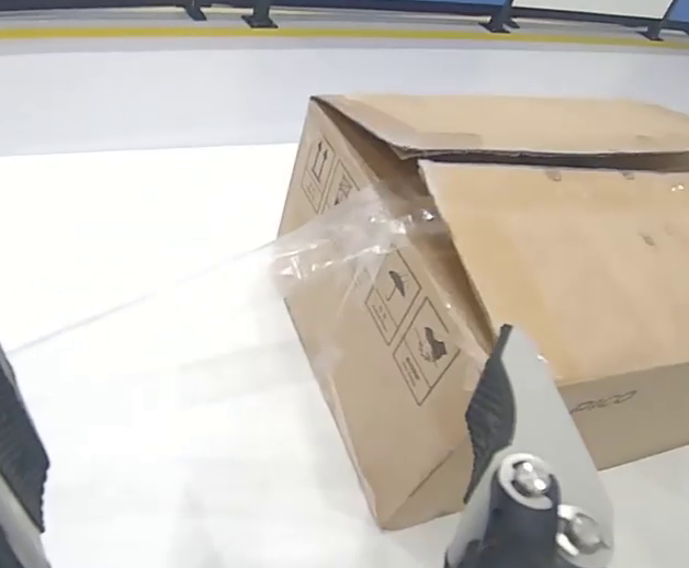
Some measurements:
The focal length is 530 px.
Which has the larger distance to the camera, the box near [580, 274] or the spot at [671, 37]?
The spot at [671, 37]
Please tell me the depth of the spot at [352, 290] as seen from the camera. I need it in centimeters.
32.2 cm
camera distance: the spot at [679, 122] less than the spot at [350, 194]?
No
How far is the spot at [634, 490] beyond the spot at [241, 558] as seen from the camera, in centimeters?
11.7 cm
